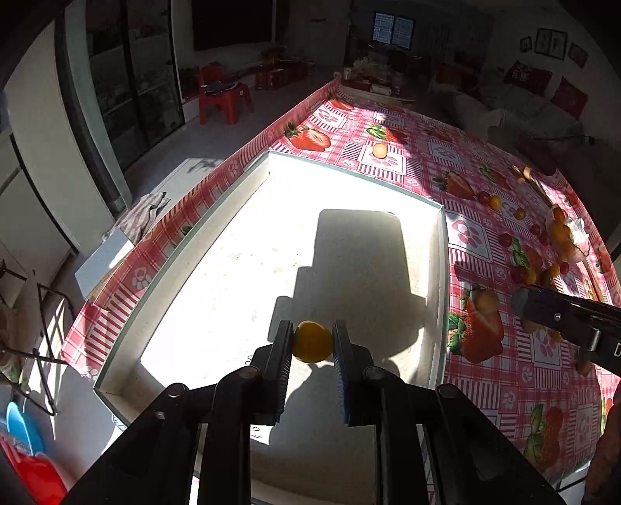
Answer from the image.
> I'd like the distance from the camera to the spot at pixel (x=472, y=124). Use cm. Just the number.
139.2
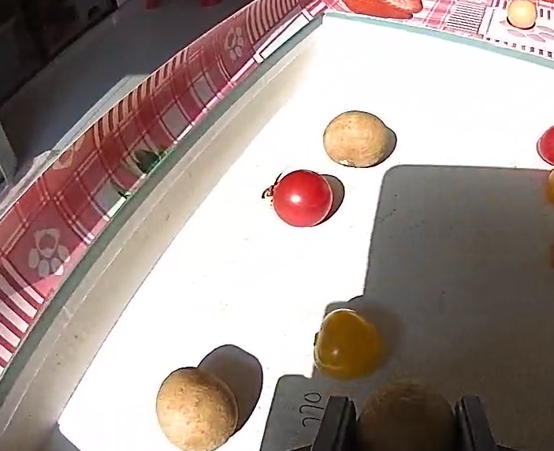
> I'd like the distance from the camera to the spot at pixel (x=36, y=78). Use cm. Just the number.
165.7
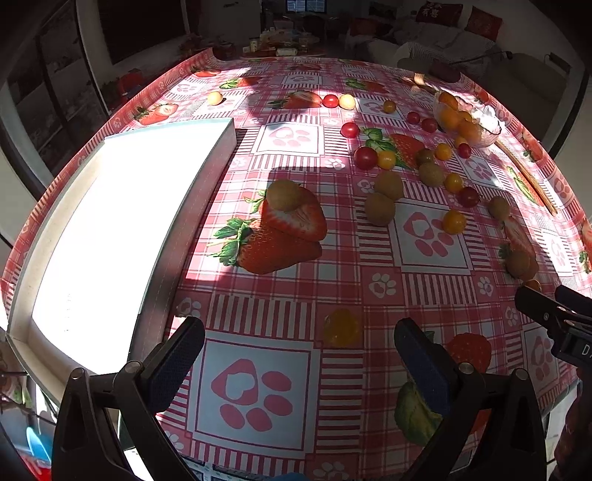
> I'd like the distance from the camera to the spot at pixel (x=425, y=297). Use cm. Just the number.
13.7
